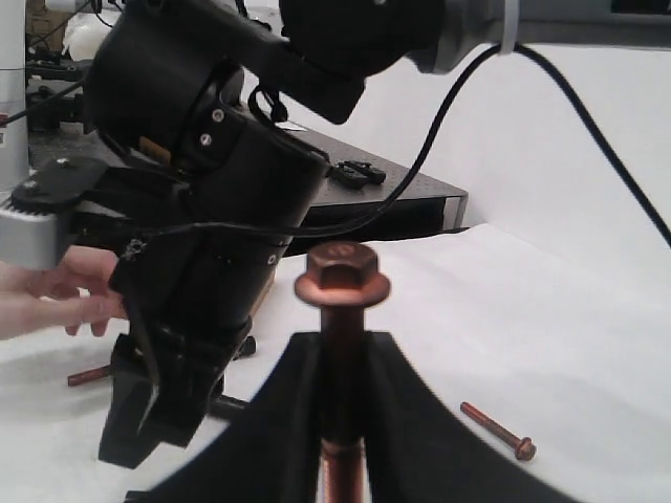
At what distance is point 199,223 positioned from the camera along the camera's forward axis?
7.93 inches

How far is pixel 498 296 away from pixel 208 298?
558 mm

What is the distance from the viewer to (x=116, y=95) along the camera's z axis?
0.194m

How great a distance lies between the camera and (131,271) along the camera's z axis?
19.3 cm

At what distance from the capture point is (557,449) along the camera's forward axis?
435 millimetres

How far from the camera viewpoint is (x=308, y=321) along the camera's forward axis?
56.7 centimetres

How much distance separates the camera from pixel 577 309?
69.0cm

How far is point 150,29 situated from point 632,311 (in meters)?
0.719

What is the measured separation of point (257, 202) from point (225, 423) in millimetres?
265

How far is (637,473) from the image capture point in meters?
0.421

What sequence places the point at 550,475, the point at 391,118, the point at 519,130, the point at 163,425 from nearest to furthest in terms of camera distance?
the point at 163,425, the point at 550,475, the point at 519,130, the point at 391,118

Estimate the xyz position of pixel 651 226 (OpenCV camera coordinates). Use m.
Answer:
(0.447, -0.003, 0.741)

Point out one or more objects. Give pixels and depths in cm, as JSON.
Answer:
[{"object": "loose copper bolt", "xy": [498, 432], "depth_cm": 43.6}]

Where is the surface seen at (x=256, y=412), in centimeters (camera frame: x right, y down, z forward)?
(-1.3, 2.9, 8.3)

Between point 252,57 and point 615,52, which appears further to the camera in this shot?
point 615,52

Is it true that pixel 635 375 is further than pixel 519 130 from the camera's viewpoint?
No

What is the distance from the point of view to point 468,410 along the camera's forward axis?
0.458 meters

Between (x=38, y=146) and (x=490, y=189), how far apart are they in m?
0.773
